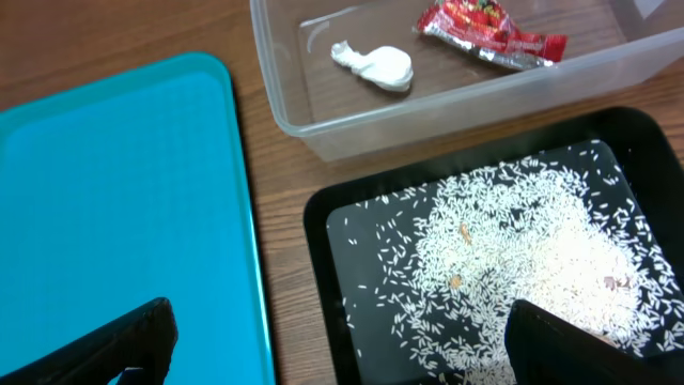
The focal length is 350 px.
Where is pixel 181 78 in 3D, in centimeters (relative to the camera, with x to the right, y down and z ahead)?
(-17.1, -12.2, 37.4)

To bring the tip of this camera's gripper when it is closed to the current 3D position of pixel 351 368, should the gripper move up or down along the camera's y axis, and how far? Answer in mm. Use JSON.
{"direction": "down", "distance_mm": 106}

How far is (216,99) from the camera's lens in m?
0.36

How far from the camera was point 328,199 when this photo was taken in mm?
289

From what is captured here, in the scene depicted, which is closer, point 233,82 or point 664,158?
point 664,158

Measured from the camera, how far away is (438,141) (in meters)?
0.31

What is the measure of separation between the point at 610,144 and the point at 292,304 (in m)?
0.30

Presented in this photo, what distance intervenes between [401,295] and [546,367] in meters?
0.21

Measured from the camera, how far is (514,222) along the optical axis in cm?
28.2

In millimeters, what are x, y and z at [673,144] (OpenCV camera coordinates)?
(269, -37, 276)

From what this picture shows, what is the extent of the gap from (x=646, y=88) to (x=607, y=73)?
0.08 metres

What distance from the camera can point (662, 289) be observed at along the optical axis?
0.833 ft

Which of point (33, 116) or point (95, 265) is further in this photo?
point (33, 116)

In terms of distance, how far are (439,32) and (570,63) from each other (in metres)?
0.14

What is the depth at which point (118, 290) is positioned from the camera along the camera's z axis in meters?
0.33

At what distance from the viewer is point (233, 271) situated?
1.025ft

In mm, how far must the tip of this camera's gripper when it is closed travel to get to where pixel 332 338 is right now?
182

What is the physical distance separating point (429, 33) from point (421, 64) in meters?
0.03

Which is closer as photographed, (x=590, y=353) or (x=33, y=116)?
(x=590, y=353)

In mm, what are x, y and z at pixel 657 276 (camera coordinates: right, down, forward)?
(238, 64, 256)

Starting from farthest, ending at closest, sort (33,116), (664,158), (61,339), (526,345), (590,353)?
(33,116) → (61,339) → (664,158) → (526,345) → (590,353)

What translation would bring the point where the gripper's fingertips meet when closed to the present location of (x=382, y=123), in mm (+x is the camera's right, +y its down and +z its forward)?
(30, -81, 143)

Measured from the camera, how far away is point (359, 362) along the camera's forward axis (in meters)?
0.28

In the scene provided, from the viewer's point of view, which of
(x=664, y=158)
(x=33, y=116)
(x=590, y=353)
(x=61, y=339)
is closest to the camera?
(x=590, y=353)

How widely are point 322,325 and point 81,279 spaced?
0.24 meters

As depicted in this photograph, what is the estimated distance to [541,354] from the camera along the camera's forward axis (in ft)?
0.26

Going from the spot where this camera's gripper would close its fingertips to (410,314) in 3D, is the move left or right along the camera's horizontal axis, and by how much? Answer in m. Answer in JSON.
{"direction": "right", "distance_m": 0.058}
